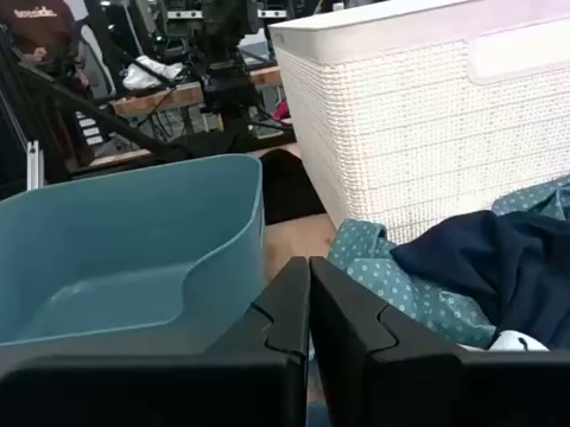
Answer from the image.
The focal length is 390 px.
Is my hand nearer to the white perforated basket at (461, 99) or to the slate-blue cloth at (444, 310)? slate-blue cloth
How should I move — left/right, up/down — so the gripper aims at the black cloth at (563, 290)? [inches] right 6.5, down 2.8
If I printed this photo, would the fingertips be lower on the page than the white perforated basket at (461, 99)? yes
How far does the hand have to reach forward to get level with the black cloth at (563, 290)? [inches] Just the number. 4.2
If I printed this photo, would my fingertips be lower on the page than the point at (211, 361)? no
